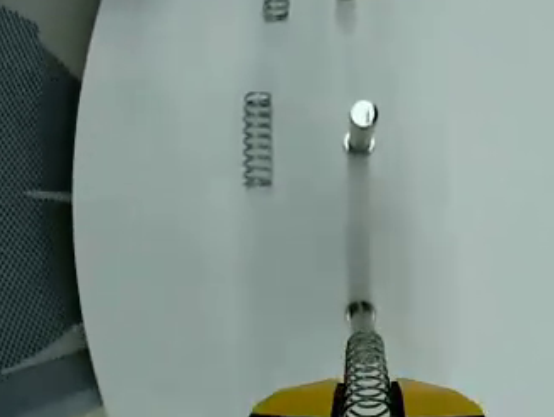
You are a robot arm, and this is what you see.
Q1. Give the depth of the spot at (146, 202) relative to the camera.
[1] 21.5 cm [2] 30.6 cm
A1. 1

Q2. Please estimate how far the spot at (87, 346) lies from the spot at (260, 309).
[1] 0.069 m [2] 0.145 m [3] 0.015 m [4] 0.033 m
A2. 2

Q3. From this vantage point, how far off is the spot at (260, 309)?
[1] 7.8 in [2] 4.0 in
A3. 1

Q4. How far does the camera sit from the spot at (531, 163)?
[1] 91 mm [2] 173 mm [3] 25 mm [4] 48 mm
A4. 2

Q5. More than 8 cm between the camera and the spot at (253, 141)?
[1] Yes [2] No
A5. 1

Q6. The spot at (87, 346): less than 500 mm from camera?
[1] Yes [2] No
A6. 1

